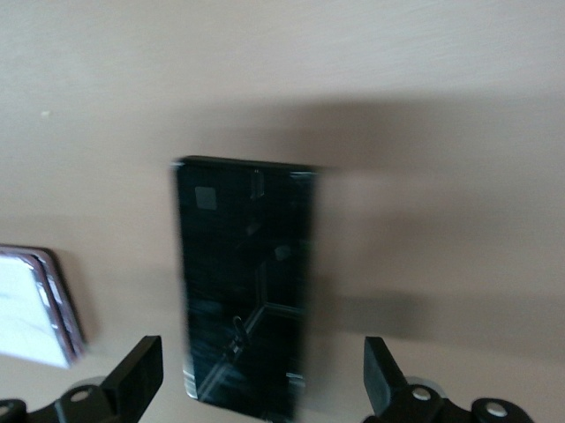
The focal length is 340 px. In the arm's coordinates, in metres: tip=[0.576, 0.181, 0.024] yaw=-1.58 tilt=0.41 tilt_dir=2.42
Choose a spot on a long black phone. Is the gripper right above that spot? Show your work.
Long black phone: at (245, 285)
Where the gripper would land: (270, 330)
Error right in the image ≈ -0.011 m
Error up in the image ≈ 0.026 m
Image right, in the arm's axes = (cos(yaw), sin(yaw)) = (cos(-1.58), sin(-1.58)) = (-0.009, -1.000)
Image up, in the arm's axes = (-sin(yaw), cos(yaw)) = (1.000, -0.009)
Move = error right * image right + error up * image up = -0.011 * (-0.009, -1.000) + 0.026 * (1.000, -0.009) = (0.026, 0.011) m
Goal = tip + move = (0.576, 0.181) + (0.026, 0.011) = (0.602, 0.192) m
Length of the move = sqrt(0.026^2 + 0.011^2) = 0.028 m
Lined up (within 0.02 m)? 0.028 >= 0.02, so no
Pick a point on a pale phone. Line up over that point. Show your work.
Pale phone: at (31, 308)
Where the gripper would land: (270, 330)
Error right in the image ≈ -0.170 m
Error up in the image ≈ -0.022 m, after correcting for the viewing angle (in raw pixels, the point is above the landing spot)
Image right, in the arm's axes = (cos(yaw), sin(yaw)) = (cos(-1.58), sin(-1.58)) = (-0.009, -1.000)
Image up, in the arm's axes = (-sin(yaw), cos(yaw)) = (1.000, -0.009)
Move = error right * image right + error up * image up = -0.170 * (-0.009, -1.000) + (-0.022) * (1.000, -0.009) = (-0.020, 0.170) m
Goal = tip + move = (0.576, 0.181) + (-0.020, 0.170) = (0.556, 0.351) m
Length of the move = sqrt((-0.020)^2 + 0.170^2) = 0.171 m
Lined up to begin with (within 0.02 m)? 0.171 >= 0.02, so no
